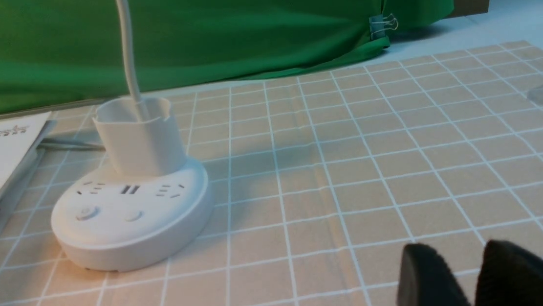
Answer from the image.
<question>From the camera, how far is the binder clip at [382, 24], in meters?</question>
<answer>0.613</answer>
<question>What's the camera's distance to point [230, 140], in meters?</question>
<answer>0.495</answer>
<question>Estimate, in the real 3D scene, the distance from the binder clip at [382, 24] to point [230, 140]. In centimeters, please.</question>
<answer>28.4</answer>
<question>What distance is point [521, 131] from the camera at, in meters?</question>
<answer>0.440</answer>
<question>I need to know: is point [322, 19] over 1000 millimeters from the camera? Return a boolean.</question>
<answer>False</answer>
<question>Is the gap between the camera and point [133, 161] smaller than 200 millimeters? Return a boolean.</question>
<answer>False</answer>
